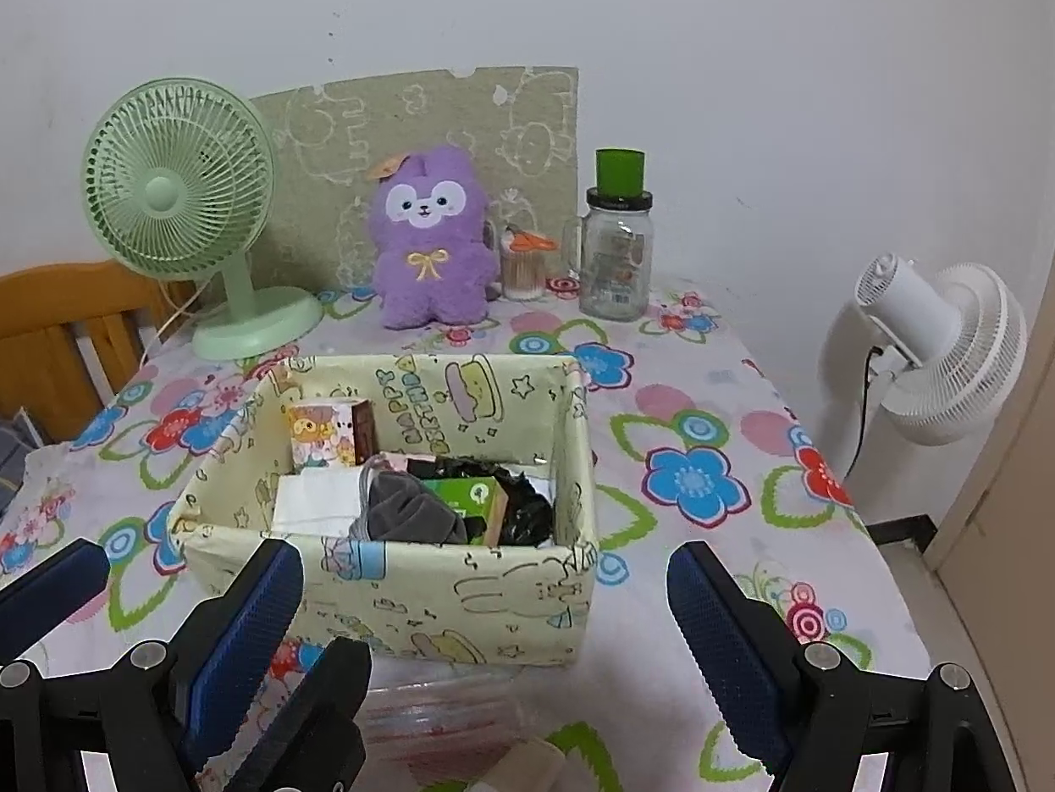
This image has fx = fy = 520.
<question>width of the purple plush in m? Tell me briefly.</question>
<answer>That'd be about 0.127 m.</answer>
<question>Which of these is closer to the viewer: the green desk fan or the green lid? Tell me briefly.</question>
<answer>The closer one is the green desk fan.</answer>
